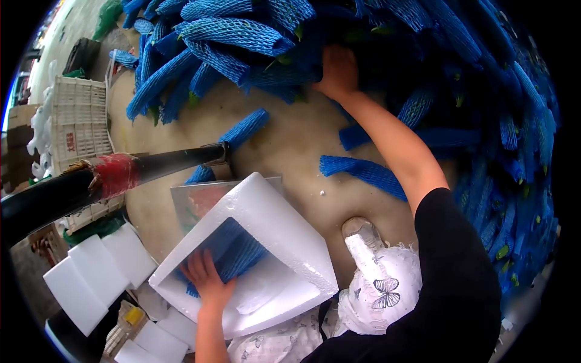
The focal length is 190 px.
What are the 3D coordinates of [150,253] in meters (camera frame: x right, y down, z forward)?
(-0.549, 0.321, 0.576)

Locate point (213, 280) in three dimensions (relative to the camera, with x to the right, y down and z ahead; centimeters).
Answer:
(-14.1, 21.5, 31.8)

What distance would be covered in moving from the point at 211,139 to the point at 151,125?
0.747 feet

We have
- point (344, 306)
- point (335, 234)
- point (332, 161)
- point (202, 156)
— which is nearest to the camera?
point (344, 306)

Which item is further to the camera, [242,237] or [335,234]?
[335,234]

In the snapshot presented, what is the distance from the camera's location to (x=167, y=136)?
46.8 cm

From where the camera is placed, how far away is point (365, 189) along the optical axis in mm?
437

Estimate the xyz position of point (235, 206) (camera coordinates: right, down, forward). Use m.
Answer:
(-0.060, 0.039, 0.229)

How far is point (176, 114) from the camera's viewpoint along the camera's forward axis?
0.440 m

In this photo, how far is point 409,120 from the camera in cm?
29.8

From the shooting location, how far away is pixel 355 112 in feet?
1.007

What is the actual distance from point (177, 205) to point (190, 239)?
0.750 feet

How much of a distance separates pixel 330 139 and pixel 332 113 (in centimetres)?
6.6

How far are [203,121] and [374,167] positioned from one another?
459 mm

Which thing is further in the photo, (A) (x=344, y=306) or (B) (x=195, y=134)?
(B) (x=195, y=134)

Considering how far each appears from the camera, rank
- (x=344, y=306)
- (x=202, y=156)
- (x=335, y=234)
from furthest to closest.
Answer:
(x=335, y=234) → (x=202, y=156) → (x=344, y=306)

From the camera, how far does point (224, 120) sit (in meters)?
0.457

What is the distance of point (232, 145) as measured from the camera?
1.410 feet

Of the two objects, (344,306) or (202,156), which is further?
(202,156)

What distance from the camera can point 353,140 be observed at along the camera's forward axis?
42.6 centimetres

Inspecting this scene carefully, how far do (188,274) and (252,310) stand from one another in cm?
15.5

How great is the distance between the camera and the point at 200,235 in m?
0.242

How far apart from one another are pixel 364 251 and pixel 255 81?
38.4 centimetres
